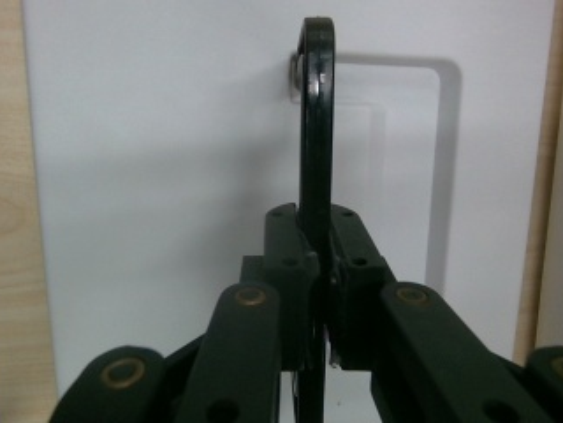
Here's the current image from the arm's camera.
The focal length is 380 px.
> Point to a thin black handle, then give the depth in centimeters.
317,113, 8.8cm
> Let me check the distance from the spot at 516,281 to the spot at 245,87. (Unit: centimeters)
15.7cm
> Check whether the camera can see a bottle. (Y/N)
N
